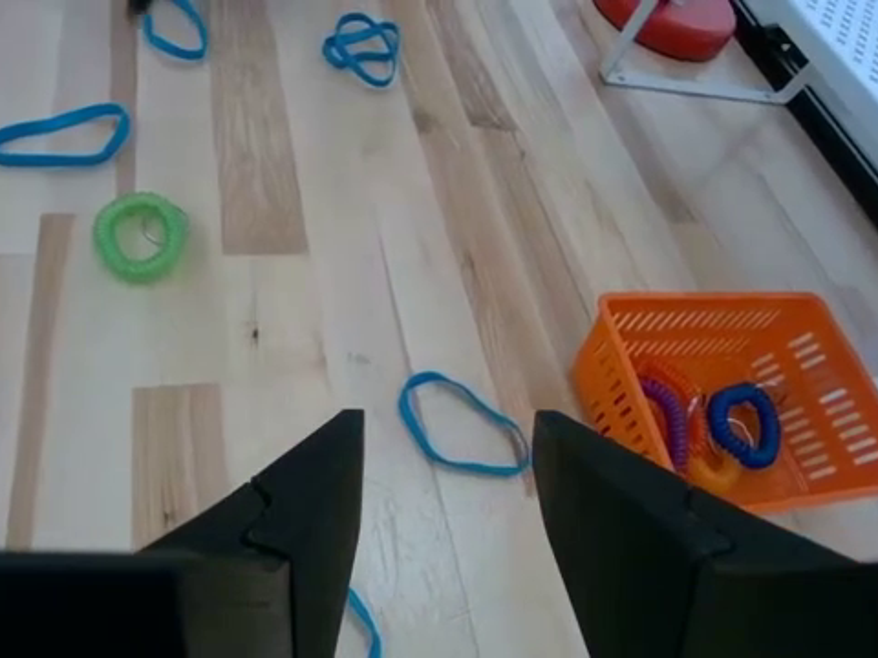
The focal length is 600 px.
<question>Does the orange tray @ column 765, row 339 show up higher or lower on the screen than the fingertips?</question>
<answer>Higher.</answer>
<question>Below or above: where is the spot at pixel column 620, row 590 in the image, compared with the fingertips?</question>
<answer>Below.</answer>
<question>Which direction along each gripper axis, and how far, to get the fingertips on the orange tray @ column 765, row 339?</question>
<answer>Right: 21.0 cm, down: 7.1 cm, forward: 23.3 cm.</answer>
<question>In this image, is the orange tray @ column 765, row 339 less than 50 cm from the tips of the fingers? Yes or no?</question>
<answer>Yes.</answer>
